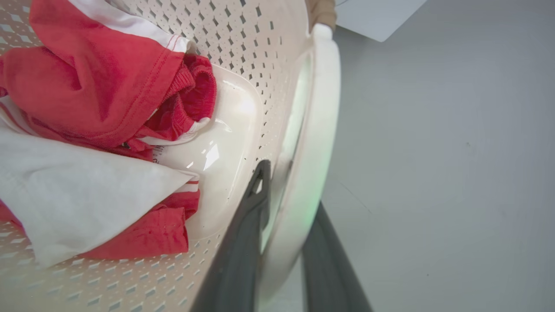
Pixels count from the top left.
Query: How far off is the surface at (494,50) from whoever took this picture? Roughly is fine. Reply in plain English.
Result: It's roughly 12 inches from the lens.
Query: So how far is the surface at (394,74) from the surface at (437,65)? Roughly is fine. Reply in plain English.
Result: roughly 3 inches
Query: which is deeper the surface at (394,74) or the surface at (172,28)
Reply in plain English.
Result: Looks like the surface at (394,74).
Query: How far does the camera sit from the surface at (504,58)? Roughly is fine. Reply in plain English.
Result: 12 inches, roughly.
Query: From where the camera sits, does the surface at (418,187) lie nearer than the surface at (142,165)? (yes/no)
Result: No
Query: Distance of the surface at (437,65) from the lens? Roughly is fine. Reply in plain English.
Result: Maybe 11 inches.
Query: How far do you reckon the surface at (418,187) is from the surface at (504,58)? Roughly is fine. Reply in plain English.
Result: roughly 10 inches
